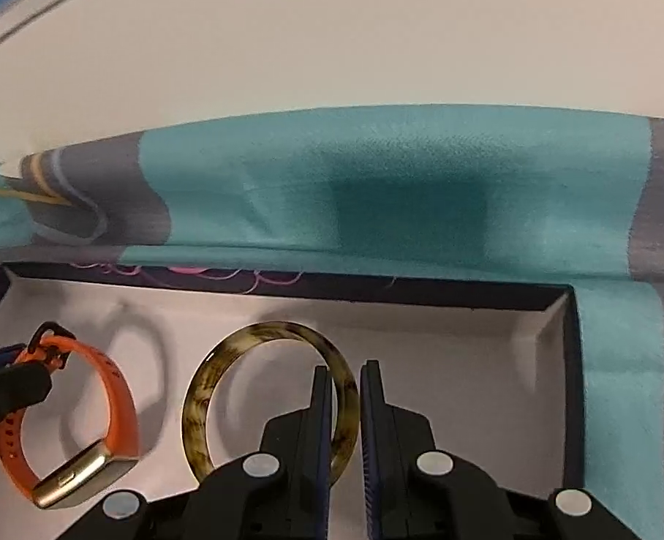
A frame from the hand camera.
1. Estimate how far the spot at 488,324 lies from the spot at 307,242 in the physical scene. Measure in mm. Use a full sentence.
The Euclidean distance from the spot at 307,242 to the spot at 488,324 measures 116 mm.
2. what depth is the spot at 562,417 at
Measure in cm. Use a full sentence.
The estimated depth of the spot at 562,417 from the camera is 11.4 cm.
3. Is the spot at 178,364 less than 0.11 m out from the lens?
no
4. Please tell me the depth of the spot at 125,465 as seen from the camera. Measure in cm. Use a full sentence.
The spot at 125,465 appears at a camera distance of 13.1 cm.
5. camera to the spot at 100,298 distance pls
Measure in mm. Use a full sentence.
The camera is separated from the spot at 100,298 by 207 mm.
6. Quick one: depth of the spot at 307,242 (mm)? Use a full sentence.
Relative to the camera, the spot at 307,242 sits at a depth of 235 mm.
